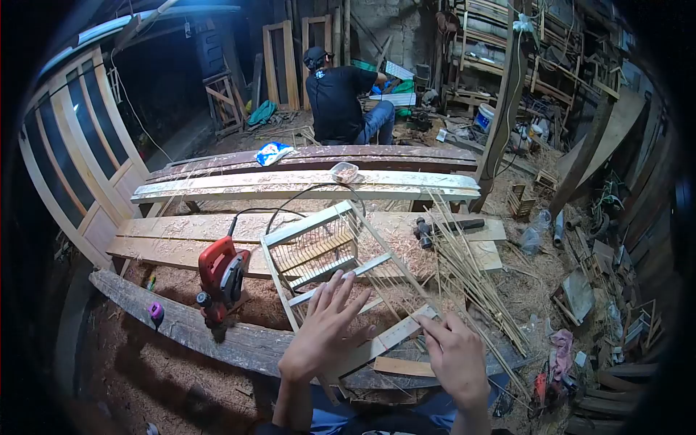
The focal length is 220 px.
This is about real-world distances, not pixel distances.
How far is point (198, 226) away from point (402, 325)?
0.84 metres

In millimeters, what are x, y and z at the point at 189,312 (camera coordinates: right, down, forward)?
(-498, 285, 520)

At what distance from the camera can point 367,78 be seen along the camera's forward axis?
4.309 feet

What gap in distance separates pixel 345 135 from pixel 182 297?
1514mm

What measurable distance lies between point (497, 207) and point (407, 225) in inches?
51.64

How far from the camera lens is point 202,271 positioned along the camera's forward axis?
19.02 inches

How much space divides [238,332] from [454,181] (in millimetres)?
952

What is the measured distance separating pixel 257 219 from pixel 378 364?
62.2 cm

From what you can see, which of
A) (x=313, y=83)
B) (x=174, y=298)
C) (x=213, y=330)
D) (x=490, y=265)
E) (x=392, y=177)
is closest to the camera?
(x=213, y=330)

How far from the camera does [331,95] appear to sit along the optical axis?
52.18 inches

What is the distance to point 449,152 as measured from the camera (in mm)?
969

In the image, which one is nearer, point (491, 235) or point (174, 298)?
point (491, 235)

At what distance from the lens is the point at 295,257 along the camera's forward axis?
529 millimetres

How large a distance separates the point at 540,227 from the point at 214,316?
191.3cm

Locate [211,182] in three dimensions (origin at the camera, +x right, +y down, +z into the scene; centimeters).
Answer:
(-66.4, -18.6, 91.6)

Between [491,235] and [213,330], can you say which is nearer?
[213,330]

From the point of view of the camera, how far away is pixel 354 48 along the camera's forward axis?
263.5cm

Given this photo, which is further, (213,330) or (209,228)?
(209,228)

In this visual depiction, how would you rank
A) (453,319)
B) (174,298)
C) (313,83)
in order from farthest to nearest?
(313,83) → (174,298) → (453,319)

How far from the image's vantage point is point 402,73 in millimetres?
2443

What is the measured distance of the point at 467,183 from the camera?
0.84 metres

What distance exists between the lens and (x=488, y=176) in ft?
3.54

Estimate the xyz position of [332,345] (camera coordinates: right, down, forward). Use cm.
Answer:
(-2.2, 16.1, 25.5)
